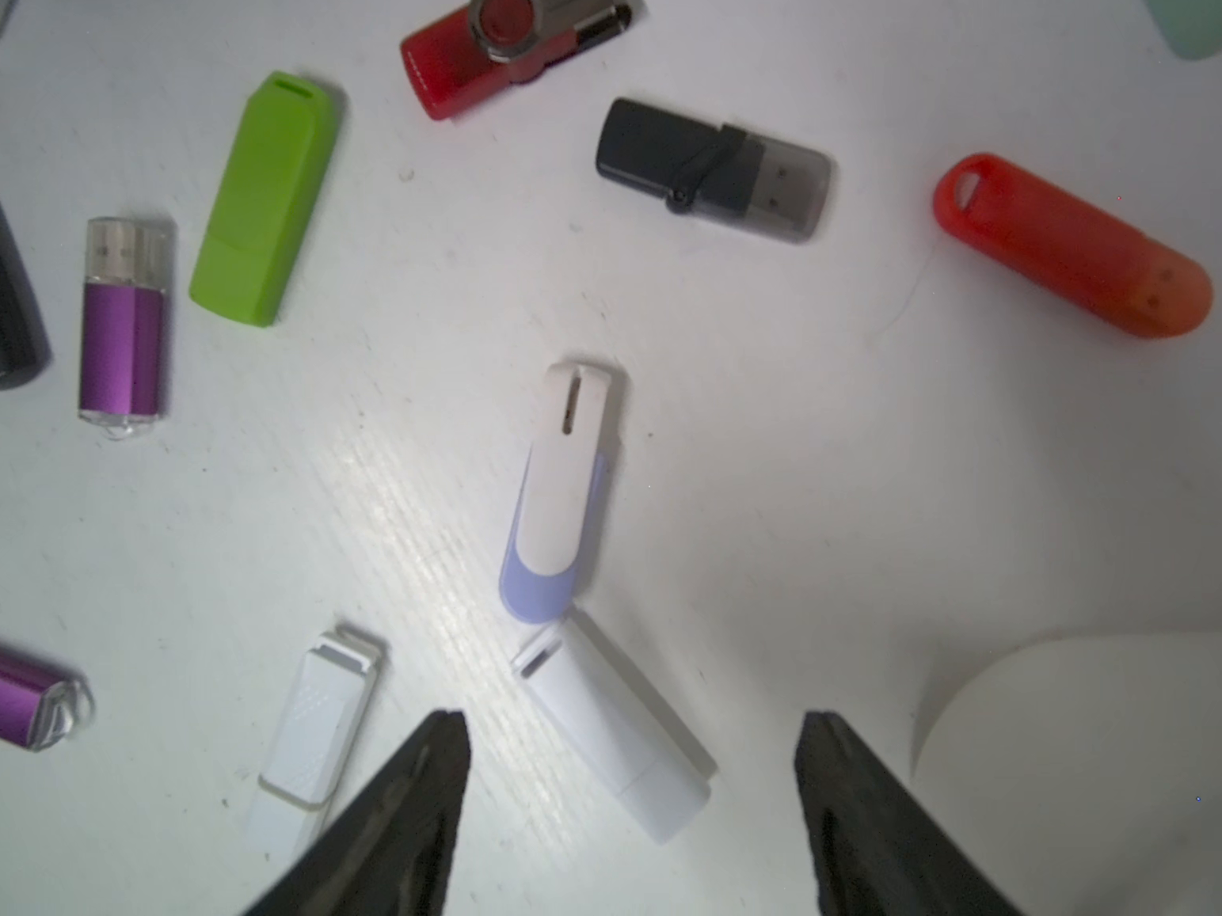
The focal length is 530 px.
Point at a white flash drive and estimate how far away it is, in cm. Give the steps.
Pixel: (589, 703)
Edges: (535, 637), (688, 822)
Size in the image = √((688 - 535)² + (822 - 637)²) = 240 px
True size ≈ 5.8 cm
Depth = focal length · true size / size in the image = 530 · 5.8 / 240 = 12.8 cm
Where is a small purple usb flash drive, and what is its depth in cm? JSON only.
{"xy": [119, 330], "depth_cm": 13.4}
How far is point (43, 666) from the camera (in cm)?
14.6
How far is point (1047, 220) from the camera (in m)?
0.119
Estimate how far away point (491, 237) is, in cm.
13.4
